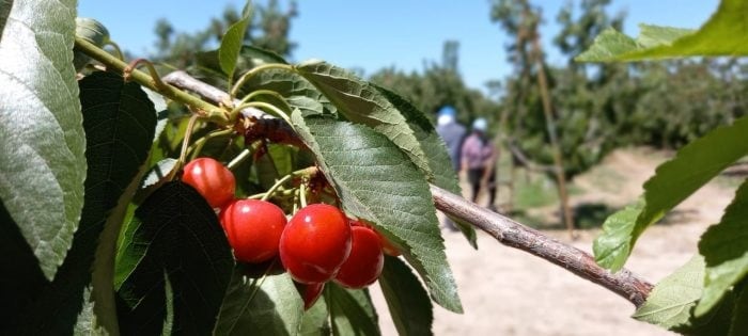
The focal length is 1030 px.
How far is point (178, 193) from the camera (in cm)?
28.1
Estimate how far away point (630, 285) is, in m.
0.273
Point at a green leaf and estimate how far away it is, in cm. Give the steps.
Position in the image: (383, 195)
Opposite edges: (297, 110), (460, 310)
Apparent size = √((460 − 297)² + (310 − 110)²) = 258 px
Real size ≈ 7.1 cm
Depth = focal length × real size ÷ apparent size = 1030 × 7.1 ÷ 258 = 28.3 cm
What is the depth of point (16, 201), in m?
0.225
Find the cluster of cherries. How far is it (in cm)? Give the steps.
Position in the image: (295, 237)
Opposite edges: (182, 179), (378, 275)
Apparent size = √((378 − 182)² + (275 − 179)²) = 218 px
Real size ≈ 6.2 cm
Depth = focal length × real size ÷ apparent size = 1030 × 6.2 ÷ 218 = 29.3 cm
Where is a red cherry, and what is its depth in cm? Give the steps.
Position in the image: (315, 243)
Opposite edges: (298, 282), (332, 206)
Apparent size = √((332 − 298)² + (282 − 206)²) = 83 px
Real size ≈ 2.3 cm
Depth = focal length × real size ÷ apparent size = 1030 × 2.3 ÷ 83 = 28.5 cm
